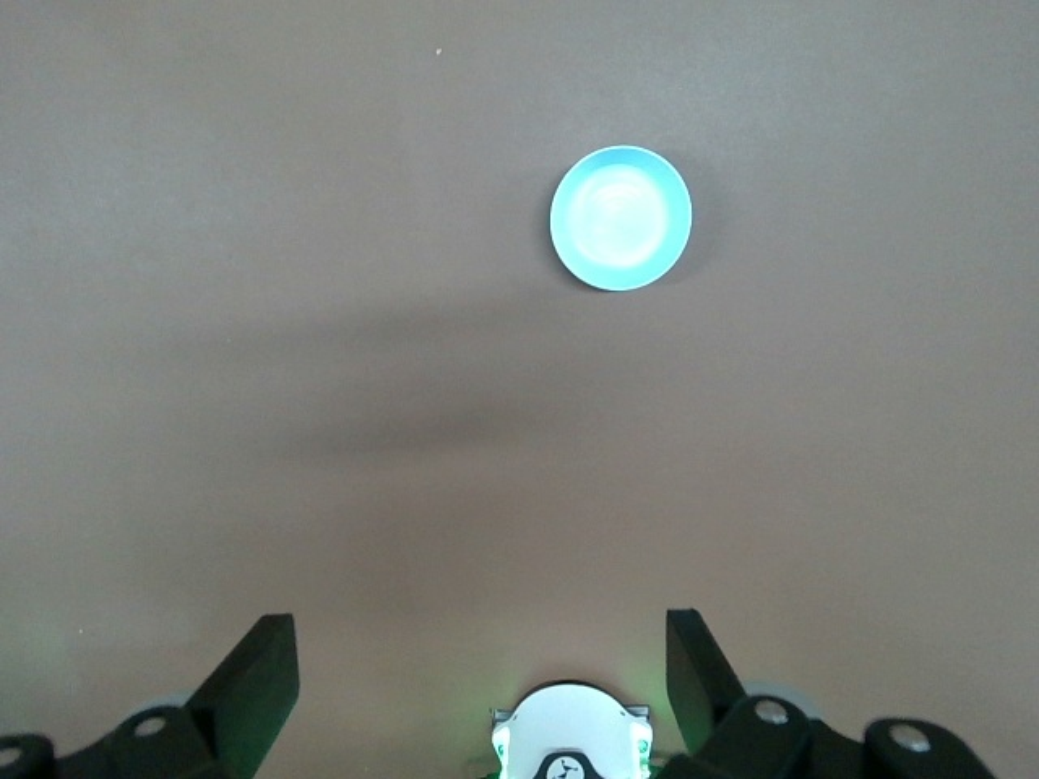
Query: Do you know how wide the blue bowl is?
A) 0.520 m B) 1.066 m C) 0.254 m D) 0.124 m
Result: D)
